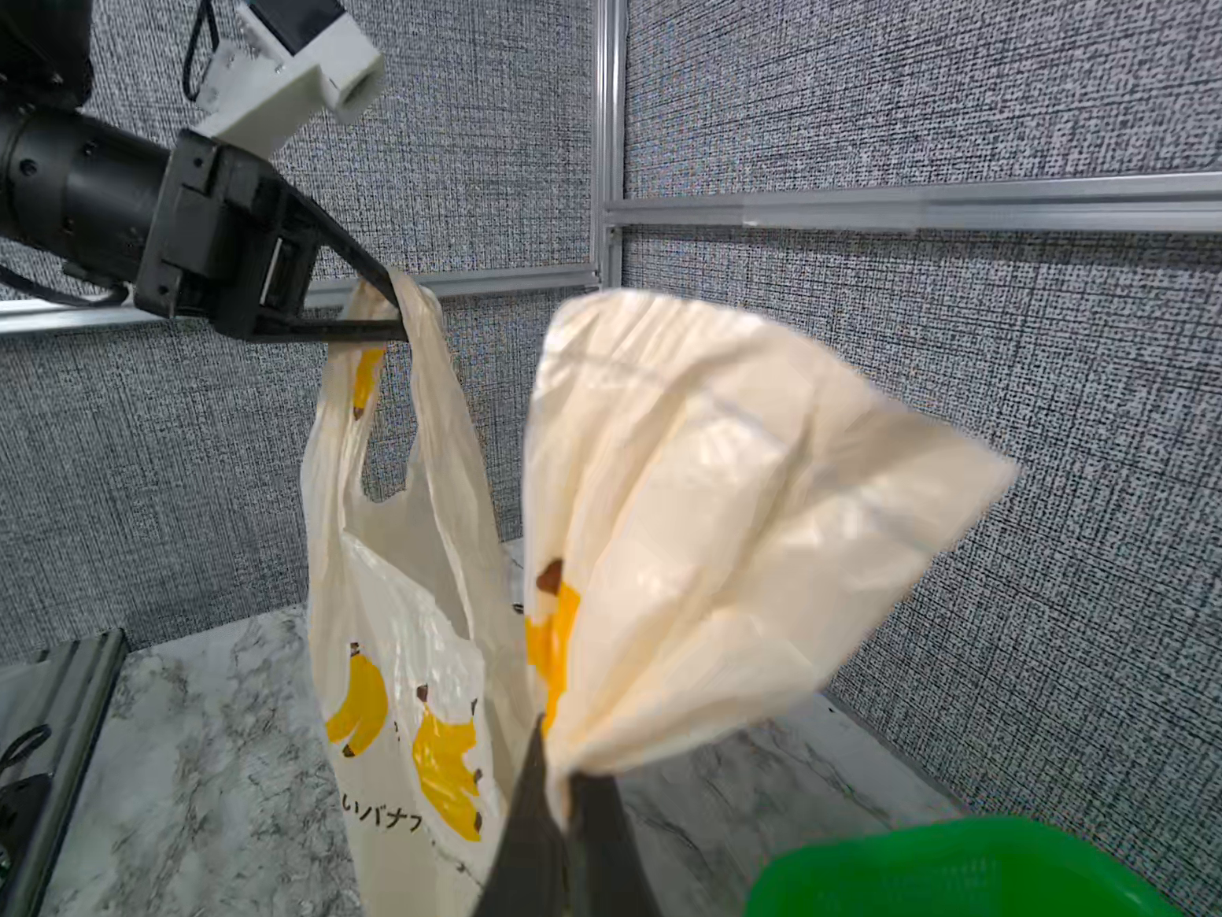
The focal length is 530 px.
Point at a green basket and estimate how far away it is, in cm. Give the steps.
Location: (972, 872)
Endpoints: (762, 873), (1133, 873)
Size in pixels = 1133 - 762 = 371 px
Real size ~ 22.4 cm
Distance = focal length * real size / size in pixels = 530 * 22.4 / 371 = 32.0 cm
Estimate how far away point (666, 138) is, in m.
0.706
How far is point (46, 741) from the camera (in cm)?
54.0
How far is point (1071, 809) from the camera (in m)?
0.410
